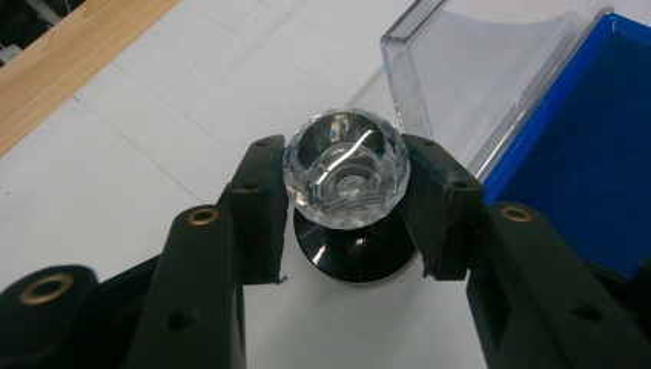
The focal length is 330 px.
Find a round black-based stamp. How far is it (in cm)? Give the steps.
Pixel: (347, 180)
Opposite edges: (292, 201), (402, 192)
Span in the image = sqrt((402 - 292)^2 + (201 - 192)^2) = 110 px
Real span: about 3.1 cm
Depth = focal length * real span / span in the image = 330 * 3.1 / 110 = 9.3 cm
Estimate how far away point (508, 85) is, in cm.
17.1
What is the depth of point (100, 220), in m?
0.168
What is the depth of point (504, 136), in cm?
14.9
